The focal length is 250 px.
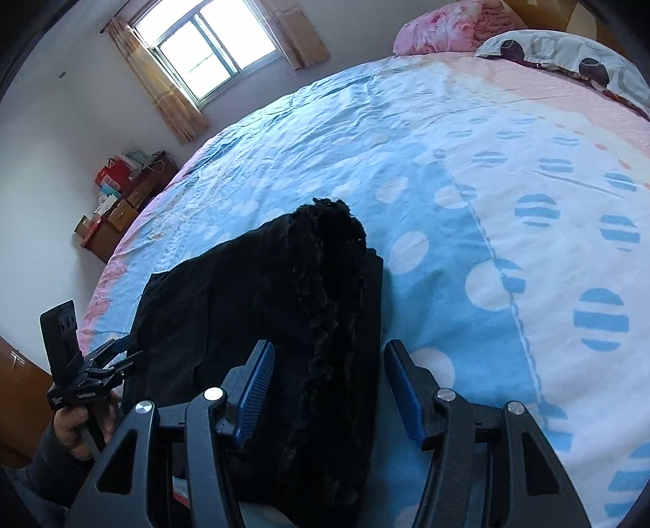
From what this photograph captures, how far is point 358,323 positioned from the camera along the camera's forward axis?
11.4cm

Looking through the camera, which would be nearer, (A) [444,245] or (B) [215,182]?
(A) [444,245]

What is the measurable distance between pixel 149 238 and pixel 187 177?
0.356 m

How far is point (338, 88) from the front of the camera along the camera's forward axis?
25.80 inches

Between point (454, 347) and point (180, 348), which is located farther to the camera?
point (180, 348)

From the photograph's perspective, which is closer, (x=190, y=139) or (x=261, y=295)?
(x=261, y=295)

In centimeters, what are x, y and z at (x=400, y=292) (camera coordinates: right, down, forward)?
(4.0, 1.5, 12.8)

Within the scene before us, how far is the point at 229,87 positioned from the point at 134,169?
132.6 centimetres

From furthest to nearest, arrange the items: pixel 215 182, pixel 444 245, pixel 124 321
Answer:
pixel 215 182
pixel 124 321
pixel 444 245

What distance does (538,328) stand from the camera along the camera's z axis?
7.2 cm

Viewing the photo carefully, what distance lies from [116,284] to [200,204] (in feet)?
1.142

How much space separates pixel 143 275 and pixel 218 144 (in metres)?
0.773

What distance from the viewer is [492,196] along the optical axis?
129 mm

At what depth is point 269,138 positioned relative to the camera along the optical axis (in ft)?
1.775

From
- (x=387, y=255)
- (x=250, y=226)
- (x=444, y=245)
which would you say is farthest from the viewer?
(x=250, y=226)

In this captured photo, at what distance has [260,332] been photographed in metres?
0.134

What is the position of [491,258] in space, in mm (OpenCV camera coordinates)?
(84, -4, 106)

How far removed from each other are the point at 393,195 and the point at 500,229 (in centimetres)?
9.2

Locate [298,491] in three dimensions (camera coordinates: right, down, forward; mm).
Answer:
(-11, 94, 72)

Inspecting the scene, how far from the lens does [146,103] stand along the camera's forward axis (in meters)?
1.684

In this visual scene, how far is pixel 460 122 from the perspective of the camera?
237mm

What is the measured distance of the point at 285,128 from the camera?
52.9cm
